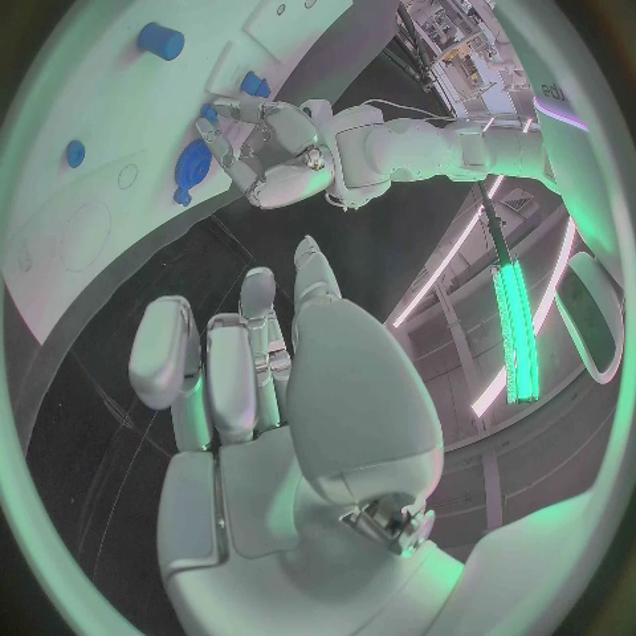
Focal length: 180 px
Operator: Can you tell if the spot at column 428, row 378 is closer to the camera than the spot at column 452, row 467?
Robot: no
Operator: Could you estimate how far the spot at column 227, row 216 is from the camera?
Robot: Roughly 68.5 cm from the viewpoint.
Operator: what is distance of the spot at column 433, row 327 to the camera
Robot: I'd estimate 244.9 cm.
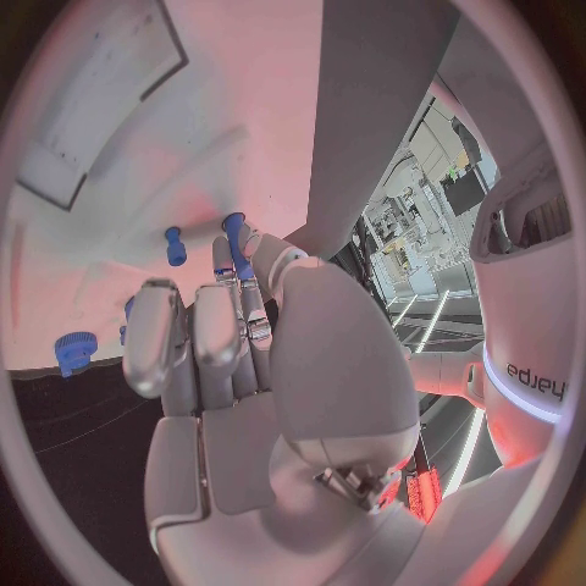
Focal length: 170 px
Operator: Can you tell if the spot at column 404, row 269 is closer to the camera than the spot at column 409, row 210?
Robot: no
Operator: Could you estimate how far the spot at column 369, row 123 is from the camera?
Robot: Roughly 11.9 cm from the viewpoint.
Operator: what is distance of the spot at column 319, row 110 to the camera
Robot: I'd estimate 8.8 cm.
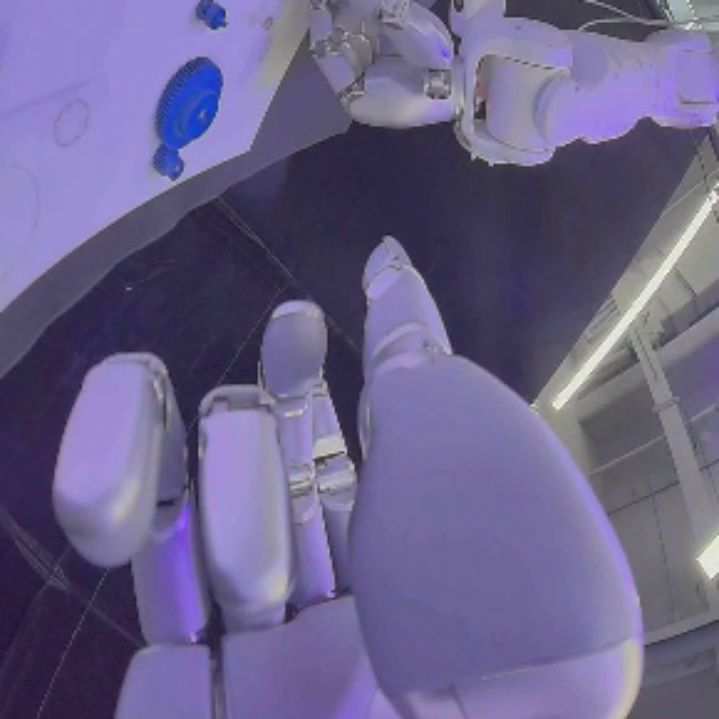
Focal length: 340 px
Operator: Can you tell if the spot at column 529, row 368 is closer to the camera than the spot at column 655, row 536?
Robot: yes
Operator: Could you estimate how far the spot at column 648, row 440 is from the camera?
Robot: Roughly 189.6 cm from the viewpoint.
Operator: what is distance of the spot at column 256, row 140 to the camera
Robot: I'd estimate 37.8 cm.
